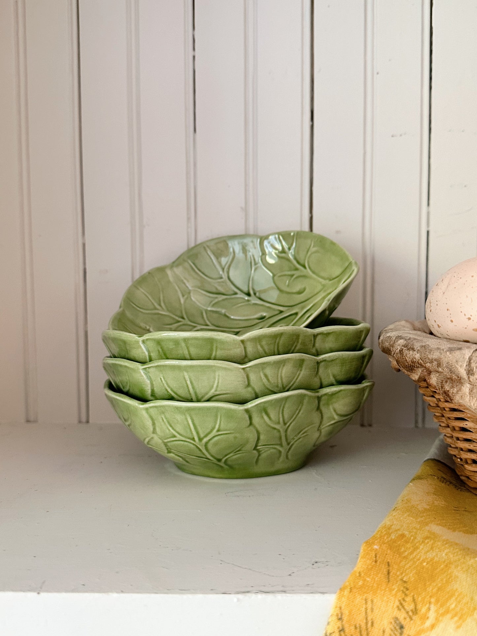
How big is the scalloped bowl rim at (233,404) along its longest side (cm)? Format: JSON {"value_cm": 16}
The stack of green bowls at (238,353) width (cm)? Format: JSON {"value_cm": 17}
